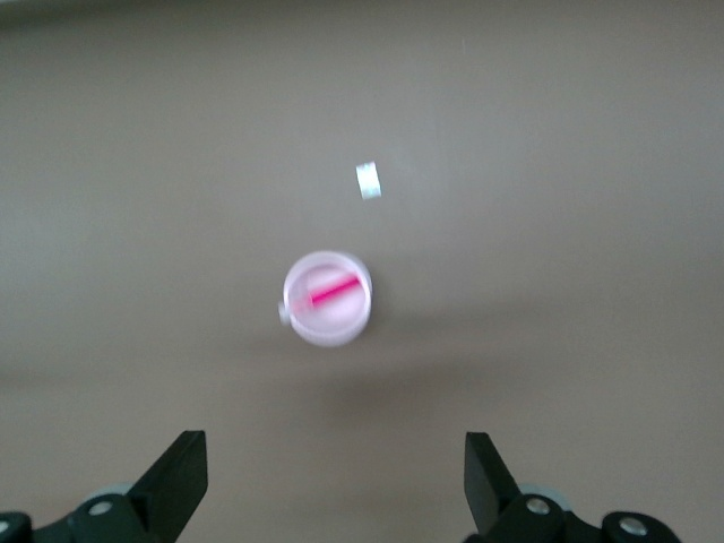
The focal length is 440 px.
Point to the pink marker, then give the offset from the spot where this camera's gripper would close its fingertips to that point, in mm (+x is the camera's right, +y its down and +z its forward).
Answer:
(330, 293), offset (-31, -42, 360)

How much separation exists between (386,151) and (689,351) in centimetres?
43.8

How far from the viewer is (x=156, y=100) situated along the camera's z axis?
528 millimetres

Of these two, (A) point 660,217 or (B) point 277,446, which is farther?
(B) point 277,446

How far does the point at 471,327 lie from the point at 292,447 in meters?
0.278

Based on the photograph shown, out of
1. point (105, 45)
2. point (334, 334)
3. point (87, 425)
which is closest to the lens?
point (334, 334)

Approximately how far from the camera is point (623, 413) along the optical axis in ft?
1.766

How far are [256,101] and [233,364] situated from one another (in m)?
0.328

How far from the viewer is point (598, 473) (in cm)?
54.9

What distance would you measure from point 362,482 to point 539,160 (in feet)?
1.504

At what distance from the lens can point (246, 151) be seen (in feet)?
1.735

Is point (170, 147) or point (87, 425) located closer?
point (170, 147)

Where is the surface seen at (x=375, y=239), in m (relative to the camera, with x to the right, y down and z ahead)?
(0.011, -0.045, 0.532)

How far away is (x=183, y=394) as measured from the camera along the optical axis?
57.1cm

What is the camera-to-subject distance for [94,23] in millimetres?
521

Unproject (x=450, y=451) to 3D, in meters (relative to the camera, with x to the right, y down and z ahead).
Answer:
(0.109, 0.224, 0.558)

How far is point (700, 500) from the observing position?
0.545m

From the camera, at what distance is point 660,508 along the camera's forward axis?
1.801ft
